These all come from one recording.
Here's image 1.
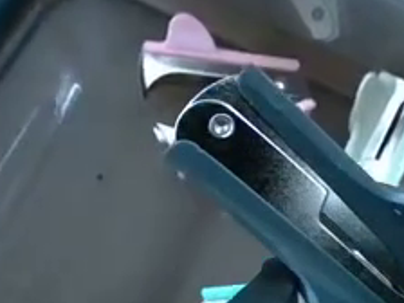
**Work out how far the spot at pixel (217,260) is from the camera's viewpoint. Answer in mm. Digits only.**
183

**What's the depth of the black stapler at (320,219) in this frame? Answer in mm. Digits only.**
87

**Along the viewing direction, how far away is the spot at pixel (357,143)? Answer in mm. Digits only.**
176

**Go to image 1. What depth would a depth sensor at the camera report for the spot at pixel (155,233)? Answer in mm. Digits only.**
186

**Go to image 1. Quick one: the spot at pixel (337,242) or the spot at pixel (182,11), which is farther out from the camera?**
spot at pixel (182,11)

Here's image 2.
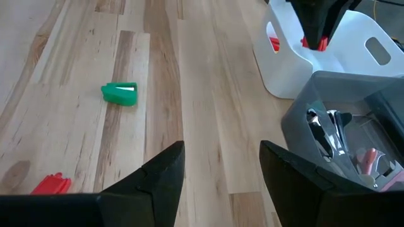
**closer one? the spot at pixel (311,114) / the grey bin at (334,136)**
grey bin at (334,136)

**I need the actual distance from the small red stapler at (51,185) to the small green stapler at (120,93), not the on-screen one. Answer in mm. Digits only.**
109

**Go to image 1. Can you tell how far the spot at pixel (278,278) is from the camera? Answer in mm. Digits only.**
94

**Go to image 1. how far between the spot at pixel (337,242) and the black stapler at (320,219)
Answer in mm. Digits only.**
5

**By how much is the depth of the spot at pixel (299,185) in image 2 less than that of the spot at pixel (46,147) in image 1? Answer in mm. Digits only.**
127

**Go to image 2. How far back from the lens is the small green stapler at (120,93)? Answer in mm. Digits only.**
232

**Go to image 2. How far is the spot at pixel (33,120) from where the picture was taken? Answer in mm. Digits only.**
209

